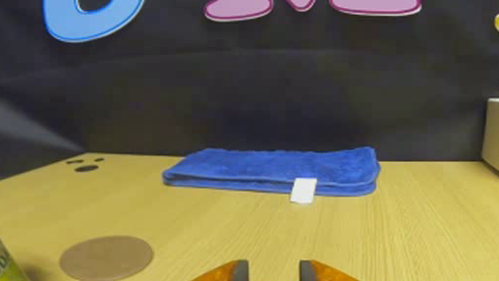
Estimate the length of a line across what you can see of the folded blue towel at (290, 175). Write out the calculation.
Physical size: about 34.3 cm
Opposite edges: (163, 178), (378, 174)
Size in the image = sqrt((378 - 163)^2 + (178 - 174)^2) = 215 px
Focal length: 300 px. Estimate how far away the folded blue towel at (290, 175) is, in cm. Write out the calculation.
Depth = focal length * physical size / size in the image = 300 * 34.3 / 215 = 47.9 cm
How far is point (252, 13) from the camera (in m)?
0.44
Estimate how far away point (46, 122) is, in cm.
54.1
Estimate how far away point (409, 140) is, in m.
0.52
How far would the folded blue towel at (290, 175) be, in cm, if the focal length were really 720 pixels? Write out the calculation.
Depth = focal length * physical size / size in the image = 720 * 34.3 / 215 = 114.9 cm
